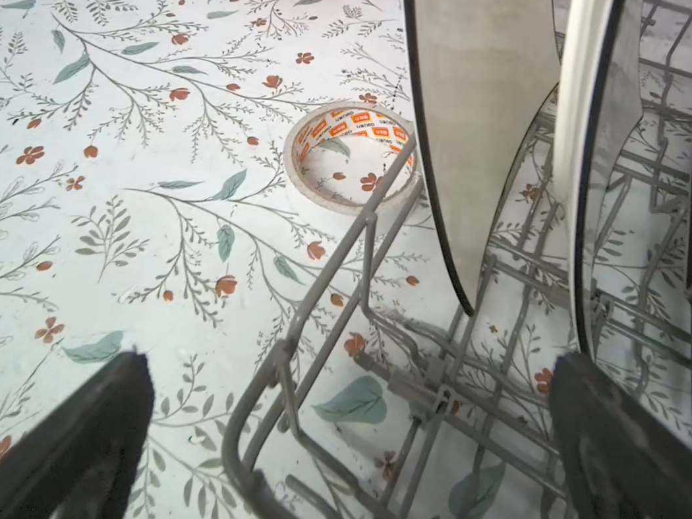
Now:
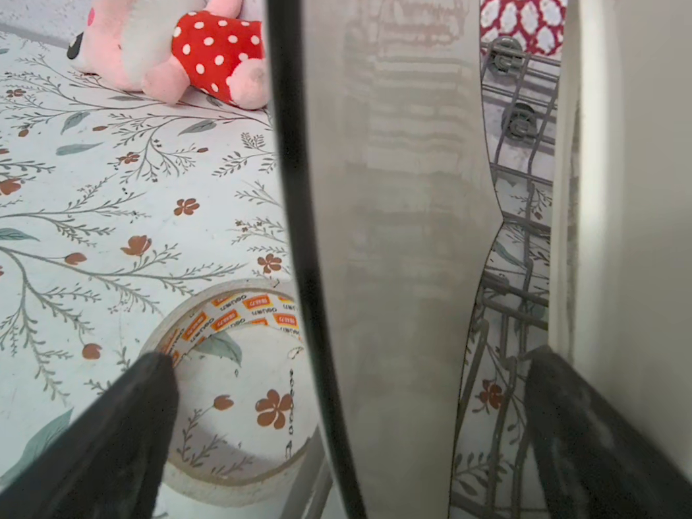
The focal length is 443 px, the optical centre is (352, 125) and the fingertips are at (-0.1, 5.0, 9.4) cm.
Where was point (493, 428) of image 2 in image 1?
[529, 211]
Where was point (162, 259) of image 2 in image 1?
[291, 91]
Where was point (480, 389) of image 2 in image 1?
[524, 188]
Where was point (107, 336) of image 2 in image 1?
[260, 133]
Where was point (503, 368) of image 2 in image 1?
[543, 177]
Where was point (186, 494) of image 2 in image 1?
[323, 206]
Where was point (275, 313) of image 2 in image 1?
[373, 127]
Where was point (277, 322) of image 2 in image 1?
[374, 134]
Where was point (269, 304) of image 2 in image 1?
[369, 119]
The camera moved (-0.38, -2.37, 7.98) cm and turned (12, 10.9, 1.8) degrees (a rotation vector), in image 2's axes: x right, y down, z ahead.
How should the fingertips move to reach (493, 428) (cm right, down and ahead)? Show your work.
Match in image 1: (529, 211)
Lens distortion: small, but non-square pixels can throw off triangulation
Estimated depth ≈ 20.7 cm
Right of the camera ≈ 6.6 cm
Down from the camera ≈ 13.3 cm
From the fingertips = (right, down, depth) - fingertips = (6.6, 13.3, 20.7) - (-0.1, 5.0, 9.4) = (6.7, 8.3, 11.3) cm
Between the fingers? no
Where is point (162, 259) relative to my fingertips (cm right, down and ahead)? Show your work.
Match in image 1: (291, 91)
Lens distortion: small, but non-square pixels can throw off triangulation
Estimated depth ≈ 26.5 cm
Right of the camera ≈ -11.4 cm
Down from the camera ≈ 7.5 cm
From the fingertips = (right, down, depth) - fingertips = (-11.4, 7.5, 26.5) - (-0.1, 5.0, 9.4) = (-11.3, 2.5, 17.1) cm
Between the fingers? no
